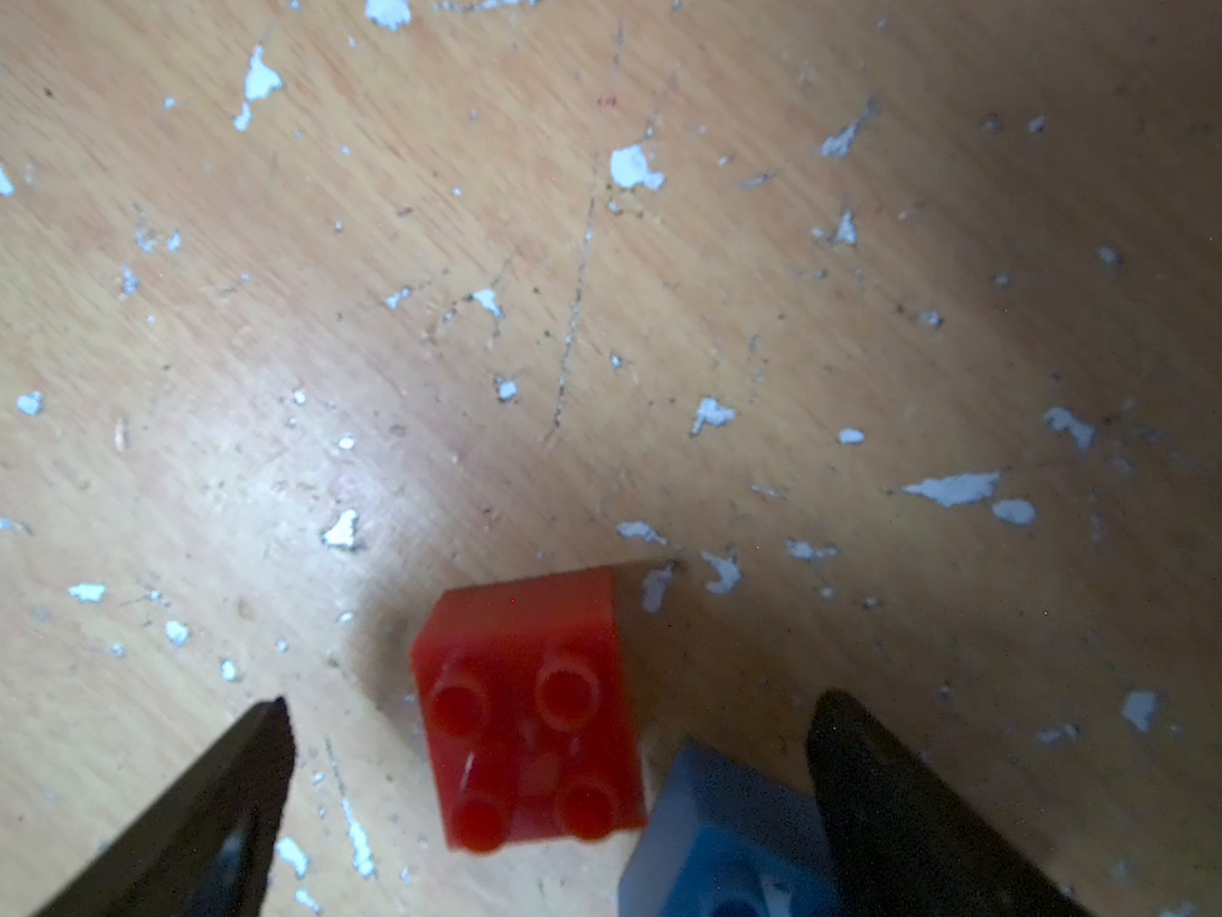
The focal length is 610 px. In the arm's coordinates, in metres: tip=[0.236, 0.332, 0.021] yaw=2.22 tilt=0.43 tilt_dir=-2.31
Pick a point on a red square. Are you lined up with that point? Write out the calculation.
Red square: at (515, 654)
Spot straight below the gripper: (538, 730)
Error right in the picture ≈ -0.003 m
Error up in the picture ≈ 0.013 m
Picture right, in the arm's axes = (cos(yaw), sin(yaw)) = (cos(2.22), sin(2.22)) = (-0.605, 0.797)
Picture up, in the arm's axes = (-sin(yaw), cos(yaw)) = (-0.797, -0.605)
Move = error right × picture right + error up × picture up = -0.003 × (-0.605, 0.797) + 0.013 × (-0.797, -0.605) = (-0.009, -0.010) m
Goal = tip + move = (0.236, 0.332) + (-0.009, -0.010) = (0.227, 0.322) m
Length of the move = √((-0.009)² + (-0.010)²) = 0.013 m
Lined up (within 0.02 m)? 0.013 < 0.02, so yes
